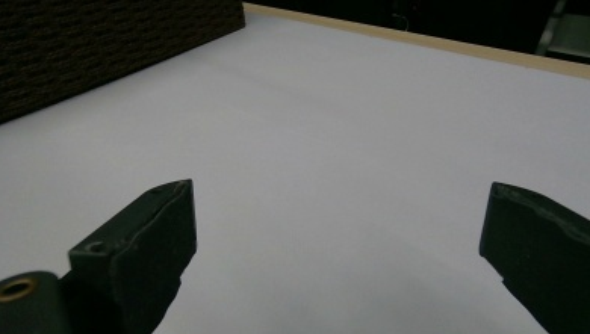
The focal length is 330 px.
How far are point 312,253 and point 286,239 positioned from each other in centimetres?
2.0

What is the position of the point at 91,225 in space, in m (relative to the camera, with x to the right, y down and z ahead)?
(-0.144, 0.042, 0.235)

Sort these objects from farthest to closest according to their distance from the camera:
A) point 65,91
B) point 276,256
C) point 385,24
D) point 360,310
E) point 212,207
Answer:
point 385,24
point 65,91
point 212,207
point 276,256
point 360,310

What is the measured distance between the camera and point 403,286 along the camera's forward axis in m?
0.180

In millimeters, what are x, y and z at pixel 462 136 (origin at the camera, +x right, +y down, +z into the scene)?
(144, -26, 278)

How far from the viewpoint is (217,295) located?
0.610 feet

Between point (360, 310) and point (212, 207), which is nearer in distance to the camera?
point (360, 310)

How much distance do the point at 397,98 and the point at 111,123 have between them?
0.294 m

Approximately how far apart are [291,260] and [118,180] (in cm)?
16.4

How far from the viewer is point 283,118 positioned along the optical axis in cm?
32.2

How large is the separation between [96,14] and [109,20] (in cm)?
1.5

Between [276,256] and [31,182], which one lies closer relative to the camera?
[276,256]

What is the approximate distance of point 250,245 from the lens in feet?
0.692

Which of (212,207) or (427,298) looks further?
(212,207)

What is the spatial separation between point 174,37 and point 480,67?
392 millimetres

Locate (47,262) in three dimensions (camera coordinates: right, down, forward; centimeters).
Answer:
(-15.9, 6.1, 21.4)

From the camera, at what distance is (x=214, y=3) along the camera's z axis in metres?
0.482

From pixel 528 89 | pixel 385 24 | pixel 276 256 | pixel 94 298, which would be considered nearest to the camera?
pixel 94 298

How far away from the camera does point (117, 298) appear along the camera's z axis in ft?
0.200

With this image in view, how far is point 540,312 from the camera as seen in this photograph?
0.239ft

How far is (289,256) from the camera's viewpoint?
20.2 centimetres

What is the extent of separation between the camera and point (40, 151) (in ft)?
1.027

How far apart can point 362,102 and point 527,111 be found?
0.153 m
